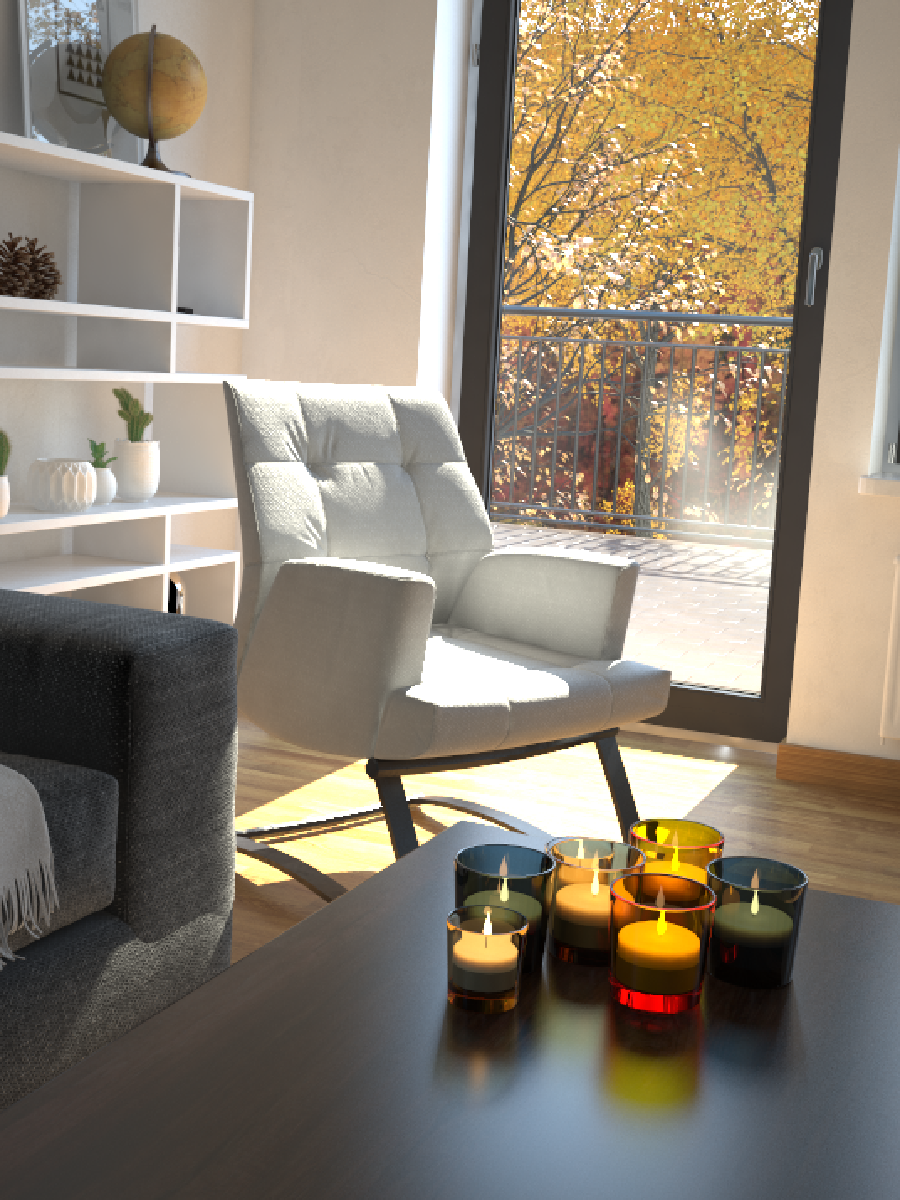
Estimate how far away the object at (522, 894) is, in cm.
115.9
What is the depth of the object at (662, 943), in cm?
111.0
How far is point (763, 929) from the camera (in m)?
1.124
